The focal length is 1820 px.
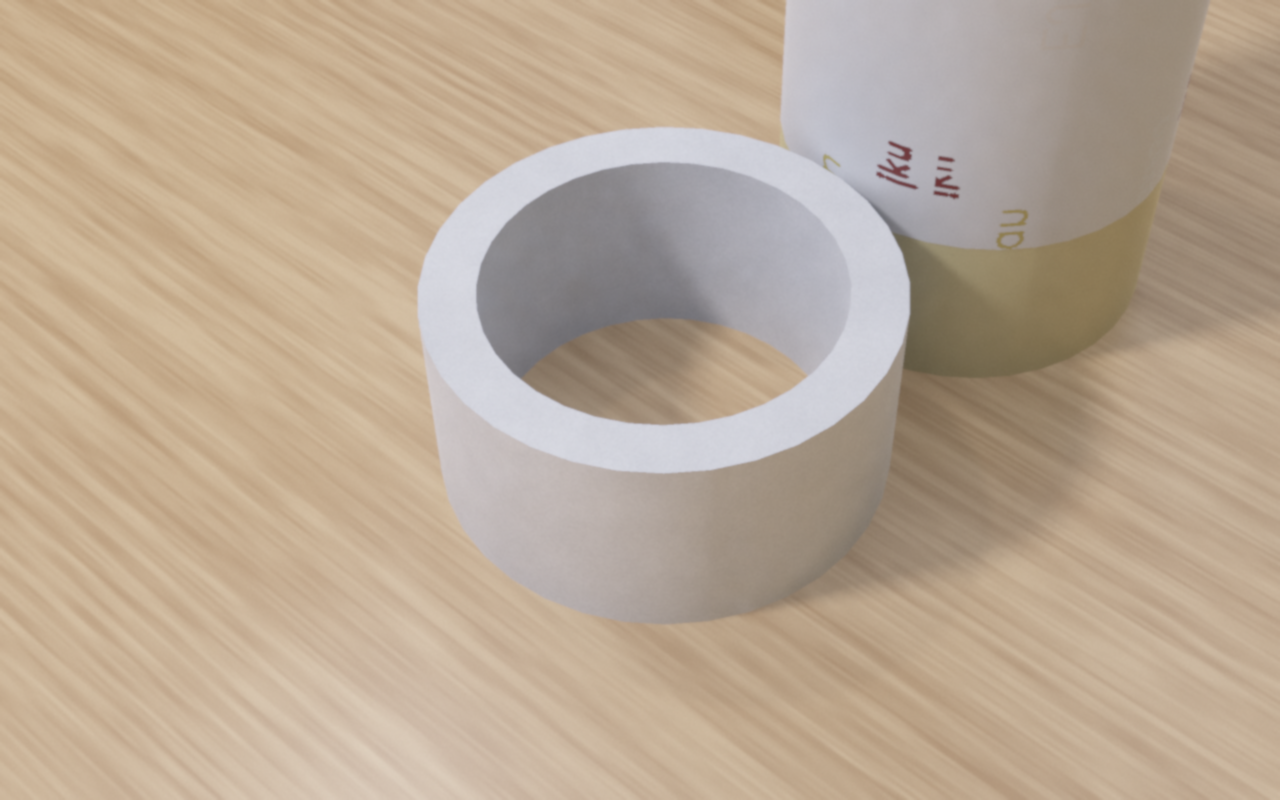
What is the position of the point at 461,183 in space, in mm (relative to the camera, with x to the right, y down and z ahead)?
(-45, -55, 463)

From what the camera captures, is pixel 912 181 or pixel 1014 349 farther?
pixel 1014 349

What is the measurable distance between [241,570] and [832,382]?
0.131 m

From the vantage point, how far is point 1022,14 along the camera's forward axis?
0.340 metres

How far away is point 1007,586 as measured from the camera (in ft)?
1.230

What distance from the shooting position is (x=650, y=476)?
1.100 feet

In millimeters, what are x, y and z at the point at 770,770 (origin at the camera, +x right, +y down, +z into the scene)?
(25, 71, 347)

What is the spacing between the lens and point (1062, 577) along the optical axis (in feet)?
1.234

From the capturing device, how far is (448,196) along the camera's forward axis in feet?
1.507

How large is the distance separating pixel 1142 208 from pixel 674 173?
0.102 m

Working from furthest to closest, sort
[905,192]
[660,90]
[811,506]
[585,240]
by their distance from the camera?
[660,90]
[585,240]
[905,192]
[811,506]

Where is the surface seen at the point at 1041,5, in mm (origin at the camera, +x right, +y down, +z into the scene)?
(75, -73, 338)

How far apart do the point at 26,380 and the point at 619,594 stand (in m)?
0.154

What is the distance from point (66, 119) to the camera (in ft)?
1.583

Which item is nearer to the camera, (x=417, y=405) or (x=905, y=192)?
(x=905, y=192)

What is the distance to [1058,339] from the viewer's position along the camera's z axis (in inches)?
16.16

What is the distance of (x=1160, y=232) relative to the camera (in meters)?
0.446

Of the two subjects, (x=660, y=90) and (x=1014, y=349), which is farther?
(x=660, y=90)

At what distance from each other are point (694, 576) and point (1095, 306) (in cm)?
11.9

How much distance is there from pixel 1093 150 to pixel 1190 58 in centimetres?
2.9

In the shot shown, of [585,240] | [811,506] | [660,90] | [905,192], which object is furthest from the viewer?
[660,90]

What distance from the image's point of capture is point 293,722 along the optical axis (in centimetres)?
35.6

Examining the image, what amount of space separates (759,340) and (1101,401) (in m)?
0.079
